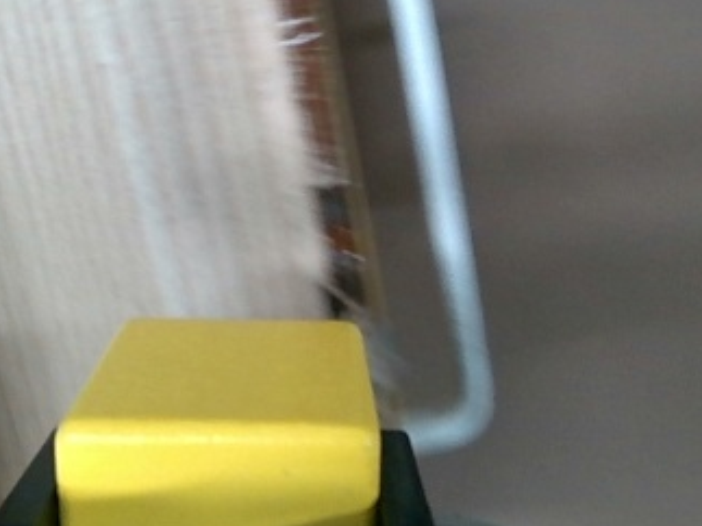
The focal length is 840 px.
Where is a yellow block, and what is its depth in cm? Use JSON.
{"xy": [220, 444], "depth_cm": 12.9}
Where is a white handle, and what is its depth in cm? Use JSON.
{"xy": [437, 429], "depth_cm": 28.2}
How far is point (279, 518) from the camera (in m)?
0.131
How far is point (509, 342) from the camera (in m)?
0.435
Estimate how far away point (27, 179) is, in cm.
30.5
